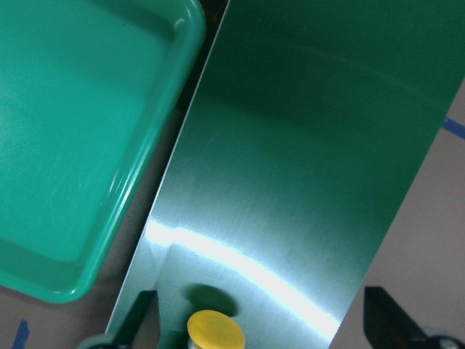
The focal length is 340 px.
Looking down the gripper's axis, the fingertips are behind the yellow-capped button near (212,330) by 5 cm.
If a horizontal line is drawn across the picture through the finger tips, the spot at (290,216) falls above it.
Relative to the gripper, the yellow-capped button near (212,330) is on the left.
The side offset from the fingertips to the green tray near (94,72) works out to 11 cm to the left.
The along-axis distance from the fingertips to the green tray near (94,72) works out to 10 cm.
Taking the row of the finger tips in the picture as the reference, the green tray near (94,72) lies above it.
